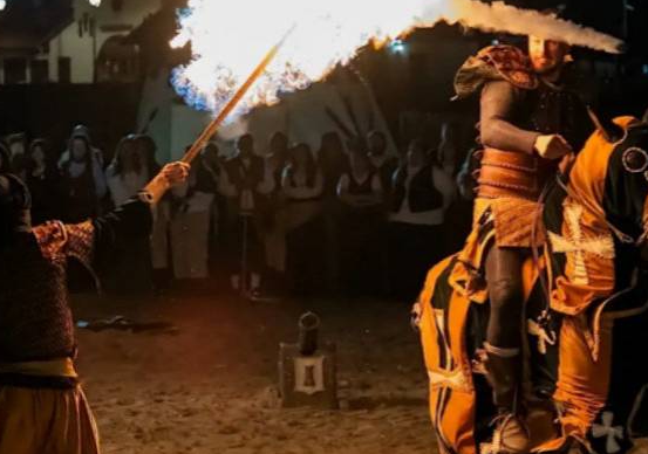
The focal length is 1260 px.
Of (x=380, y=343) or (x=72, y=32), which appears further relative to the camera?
(x=72, y=32)

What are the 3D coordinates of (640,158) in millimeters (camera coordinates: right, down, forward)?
(1422, -308, 5591)

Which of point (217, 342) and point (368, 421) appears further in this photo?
point (217, 342)

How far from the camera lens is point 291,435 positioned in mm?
9187

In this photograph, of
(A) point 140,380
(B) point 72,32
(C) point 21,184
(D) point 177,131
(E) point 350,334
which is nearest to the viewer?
(C) point 21,184

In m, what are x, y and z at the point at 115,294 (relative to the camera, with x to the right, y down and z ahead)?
(-2.70, 0.87, 16.43)

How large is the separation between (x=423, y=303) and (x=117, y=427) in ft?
11.7

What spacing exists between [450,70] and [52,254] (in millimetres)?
27294

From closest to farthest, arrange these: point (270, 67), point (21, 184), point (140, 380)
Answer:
point (21, 184) < point (270, 67) < point (140, 380)

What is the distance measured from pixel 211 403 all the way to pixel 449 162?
244 inches

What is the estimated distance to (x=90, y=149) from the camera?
1591 centimetres

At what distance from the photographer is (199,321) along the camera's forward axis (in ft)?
47.9

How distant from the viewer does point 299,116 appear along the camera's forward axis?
19.8 metres

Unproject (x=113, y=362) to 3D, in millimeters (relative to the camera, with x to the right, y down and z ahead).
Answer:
(-2038, 1309, 12251)

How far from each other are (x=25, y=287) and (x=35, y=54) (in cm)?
5450

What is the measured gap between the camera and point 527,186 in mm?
6242

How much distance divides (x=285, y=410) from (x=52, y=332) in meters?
4.74

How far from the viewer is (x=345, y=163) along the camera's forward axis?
16236 millimetres

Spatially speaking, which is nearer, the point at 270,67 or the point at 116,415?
the point at 270,67

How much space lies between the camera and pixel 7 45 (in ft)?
189

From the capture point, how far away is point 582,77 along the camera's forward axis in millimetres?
6651

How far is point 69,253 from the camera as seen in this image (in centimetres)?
562

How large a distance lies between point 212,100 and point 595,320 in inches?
93.5
